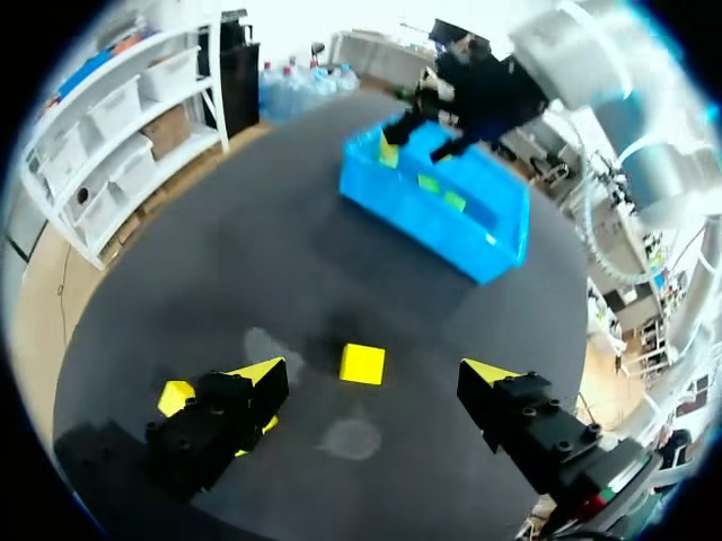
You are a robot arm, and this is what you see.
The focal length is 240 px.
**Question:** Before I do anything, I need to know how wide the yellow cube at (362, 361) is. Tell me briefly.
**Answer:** Probably around 33 millimeters.

